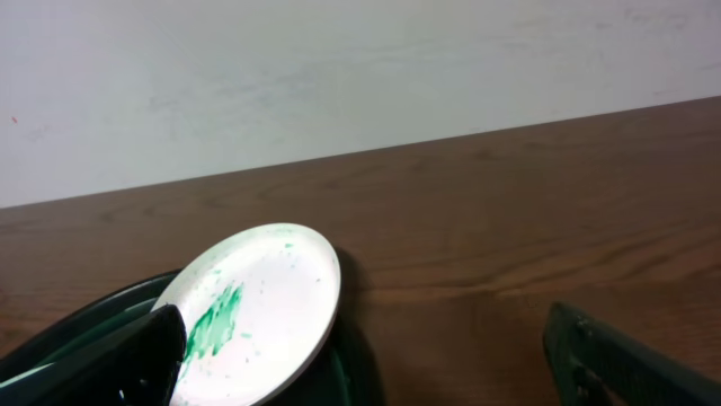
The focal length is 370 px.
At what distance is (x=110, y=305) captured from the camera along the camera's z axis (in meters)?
0.372

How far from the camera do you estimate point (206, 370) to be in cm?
27.8

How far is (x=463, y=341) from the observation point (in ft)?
0.890

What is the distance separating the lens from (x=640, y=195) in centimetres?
37.5

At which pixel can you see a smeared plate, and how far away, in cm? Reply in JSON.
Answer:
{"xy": [265, 305], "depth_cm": 31.2}

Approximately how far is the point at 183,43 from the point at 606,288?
2.005 feet

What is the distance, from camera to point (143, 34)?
54.5 cm

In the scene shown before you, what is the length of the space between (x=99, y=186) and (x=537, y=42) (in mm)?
792

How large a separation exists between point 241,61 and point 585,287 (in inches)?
20.69

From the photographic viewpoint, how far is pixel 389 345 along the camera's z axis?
0.281 m

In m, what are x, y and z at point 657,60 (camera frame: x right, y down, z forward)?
(0.422, -0.198, 0.508)

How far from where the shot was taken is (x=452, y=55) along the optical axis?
52.5 cm

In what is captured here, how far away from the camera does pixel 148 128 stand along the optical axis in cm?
62.3

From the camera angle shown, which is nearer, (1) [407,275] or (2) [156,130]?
(1) [407,275]

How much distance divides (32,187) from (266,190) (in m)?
0.523

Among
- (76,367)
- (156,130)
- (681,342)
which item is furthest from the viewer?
(156,130)

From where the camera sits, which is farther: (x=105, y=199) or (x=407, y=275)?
(x=105, y=199)

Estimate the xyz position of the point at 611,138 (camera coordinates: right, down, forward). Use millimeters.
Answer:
(341, -85, 486)
